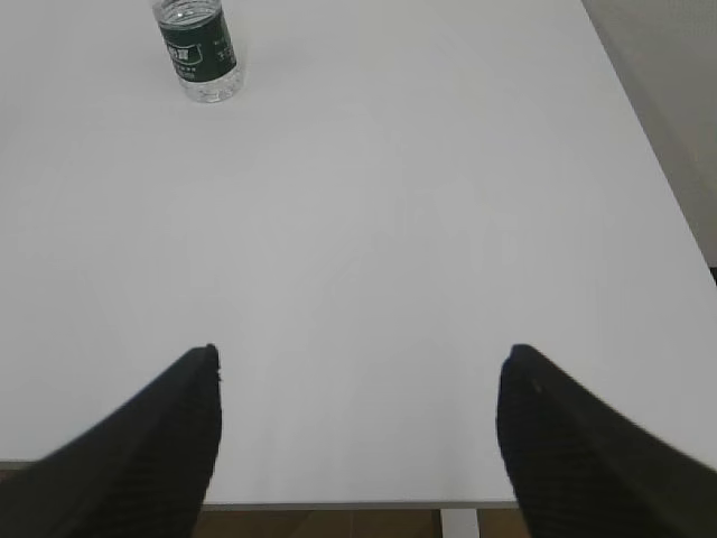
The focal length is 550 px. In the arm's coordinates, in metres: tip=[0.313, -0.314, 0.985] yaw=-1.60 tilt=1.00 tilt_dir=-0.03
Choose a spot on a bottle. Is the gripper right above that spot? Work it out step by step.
Bottle: at (193, 25)
Spot straight below the gripper: (345, 510)
Offset right in the image ~ -0.131 m
Offset up in the image ~ 0.377 m
Image right, in the arm's axes = (cos(yaw), sin(yaw)) = (cos(-1.60), sin(-1.60)) = (-0.029, -1.000)
Image up, in the arm's axes = (-sin(yaw), cos(yaw)) = (1.000, -0.029)
Move = offset right * image right + offset up * image up = -0.131 * (-0.029, -1.000) + 0.377 * (1.000, -0.029) = (0.381, 0.120) m
Goal = tip + move = (0.313, -0.314) + (0.381, 0.120) = (0.694, -0.194) m
Length of the move = sqrt(0.381**2 + 0.120**2) = 0.399 m
Lined up (within 0.02 m)? 0.399 >= 0.02, so no
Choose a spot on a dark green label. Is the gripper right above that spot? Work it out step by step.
Dark green label: at (199, 49)
Spot straight below the gripper: (345, 510)
Offset right in the image ~ -0.130 m
Offset up in the image ~ 0.374 m
Image right, in the arm's axes = (cos(yaw), sin(yaw)) = (cos(-1.60), sin(-1.60)) = (-0.029, -1.000)
Image up, in the arm's axes = (-sin(yaw), cos(yaw)) = (1.000, -0.029)
Move = offset right * image right + offset up * image up = -0.130 * (-0.029, -1.000) + 0.374 * (1.000, -0.029) = (0.378, 0.119) m
Goal = tip + move = (0.313, -0.314) + (0.378, 0.119) = (0.691, -0.195) m
Length of the move = sqrt(0.378**2 + 0.119**2) = 0.396 m
Lined up (within 0.02 m)? 0.396 >= 0.02, so no
